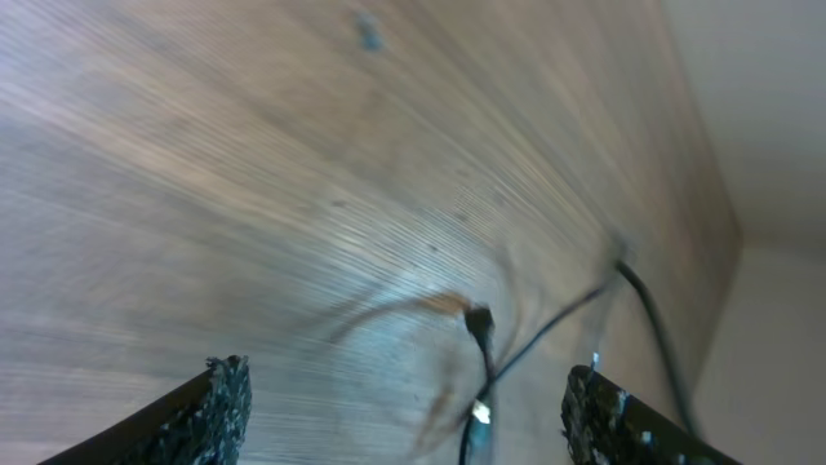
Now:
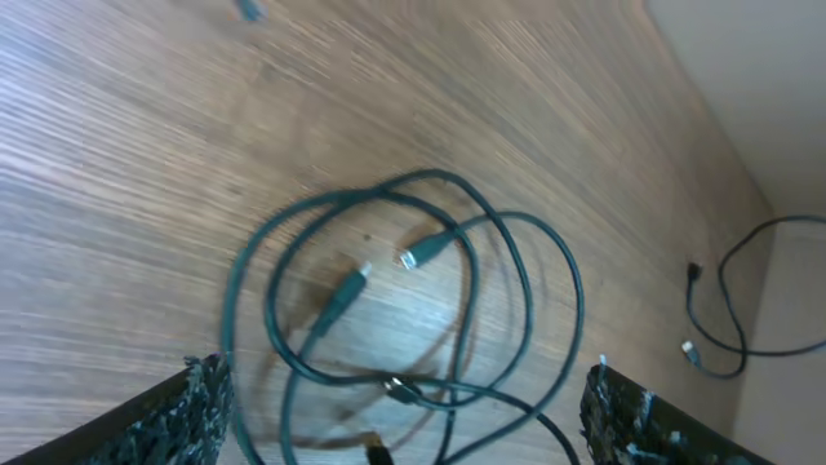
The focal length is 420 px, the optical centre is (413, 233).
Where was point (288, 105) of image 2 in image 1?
[389, 129]
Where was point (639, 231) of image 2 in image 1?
[637, 252]
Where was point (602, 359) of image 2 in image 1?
[594, 359]
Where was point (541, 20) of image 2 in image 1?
[593, 58]
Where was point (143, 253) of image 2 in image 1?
[262, 258]
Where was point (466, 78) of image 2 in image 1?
[528, 109]
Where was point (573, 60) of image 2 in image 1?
[612, 96]
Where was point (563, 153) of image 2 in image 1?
[591, 180]
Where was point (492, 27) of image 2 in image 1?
[555, 64]
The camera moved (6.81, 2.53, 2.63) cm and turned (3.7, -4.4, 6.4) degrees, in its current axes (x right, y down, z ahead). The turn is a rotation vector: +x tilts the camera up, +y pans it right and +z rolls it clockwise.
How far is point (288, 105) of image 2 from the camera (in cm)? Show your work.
Same point in image 1: (389, 129)
Lens distortion: small
Without the rotation = (389, 129) rotated by (-3.7, 4.4, -6.4) degrees = (412, 159)
Shift in x = 412 − 288 = 124 px
Pixels from centre = 412 − 413 = -1 px
Depth = (focal length × move right − pixels from centre × move ahead) / shift = (420 × 6.81 − (-1) × 2.63) / 124 = (2860.2 − (-2.63)) / 124 = 2862.83 / 124 = 23.1 cm
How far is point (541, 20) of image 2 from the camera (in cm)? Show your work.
Same point in image 1: (593, 58)
Lens distortion: small
Without the rotation = (593, 58) rotated by (-3.7, 4.4, -6.4) degrees = (607, 63)
Shift in x = 607 − 541 = 66 px
Pixels from centre = 607 − 413 = 194 px
Depth = (focal length × move right − pixels from centre × move ahead) / shift = (420 × 6.81 − 194 × 2.63) / 66 = (2860.2 − 510.22) / 66 = 2349.98 / 66 = 35.6 cm
